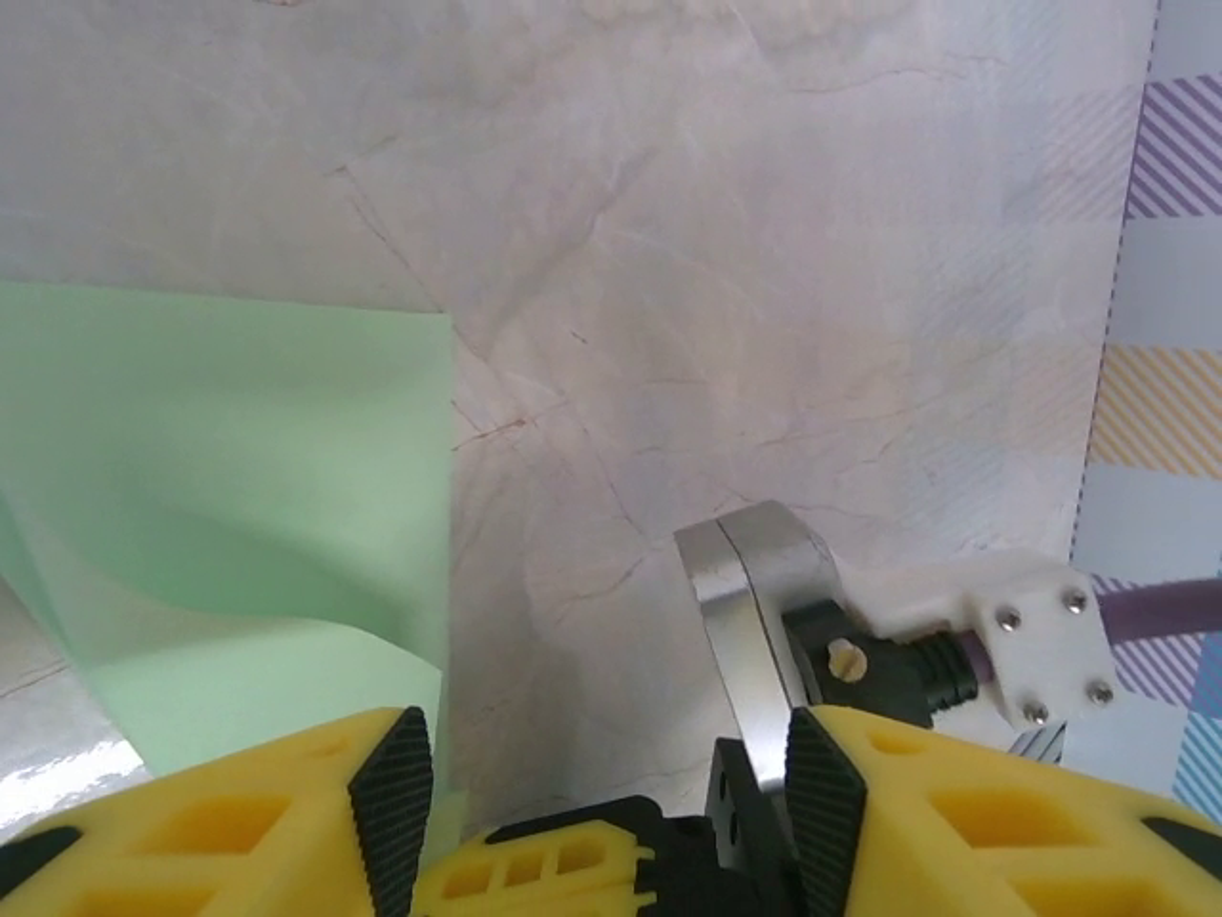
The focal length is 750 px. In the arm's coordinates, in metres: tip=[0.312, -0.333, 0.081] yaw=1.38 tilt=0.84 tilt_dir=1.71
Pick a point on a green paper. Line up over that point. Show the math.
Green paper: at (226, 469)
Where the gripper would land: (352, 607)
Gap right in the image ≈ -0.019 m
Gap up in the image ≈ 0.029 m
Image right, in the arm's axes = (cos(yaw), sin(yaw)) = (cos(1.38), sin(1.38)) = (0.190, 0.982)
Image up, in the arm's axes = (-sin(yaw), cos(yaw)) = (-0.982, 0.190)
Move = gap right * image right + gap up * image up = -0.019 * (0.190, 0.982) + 0.029 * (-0.982, 0.190) = (-0.032, -0.013) m
Goal = tip + move = (0.312, -0.333) + (-0.032, -0.013) = (0.280, -0.346) m
Distance to move = sqrt((-0.032)^2 + (-0.013)^2) = 0.035 m
Already lined up (within 0.02 m)? 0.035 >= 0.02, so no
